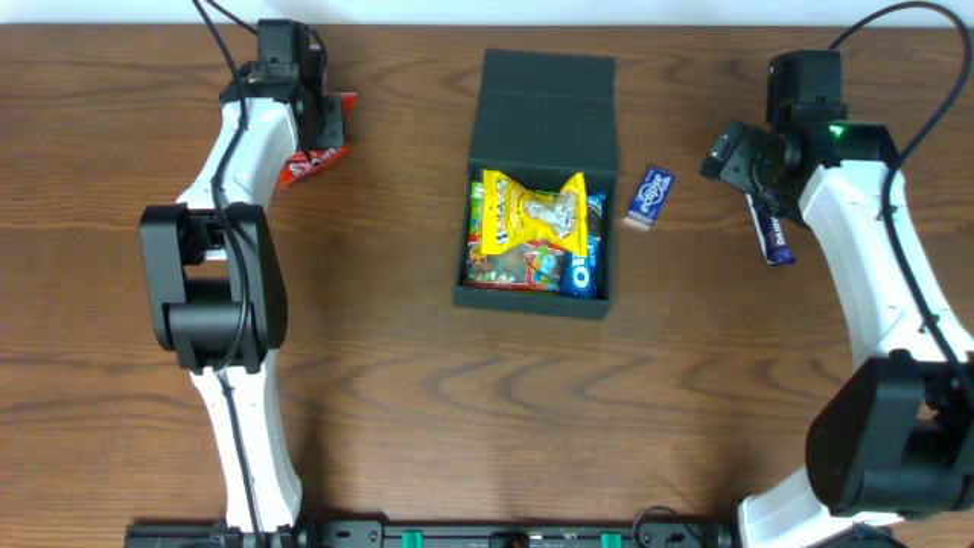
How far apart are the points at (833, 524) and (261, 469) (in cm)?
48.3
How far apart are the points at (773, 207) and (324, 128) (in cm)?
54.2
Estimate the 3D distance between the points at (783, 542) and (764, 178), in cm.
33.2
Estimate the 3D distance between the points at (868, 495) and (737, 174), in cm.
38.2
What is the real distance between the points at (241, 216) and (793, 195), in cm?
45.0
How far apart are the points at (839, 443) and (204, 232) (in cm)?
50.1
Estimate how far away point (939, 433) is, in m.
0.47
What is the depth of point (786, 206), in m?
0.73
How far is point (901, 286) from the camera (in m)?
0.47
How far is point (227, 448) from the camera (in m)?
0.62
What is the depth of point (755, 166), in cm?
70.3
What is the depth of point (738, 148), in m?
0.74
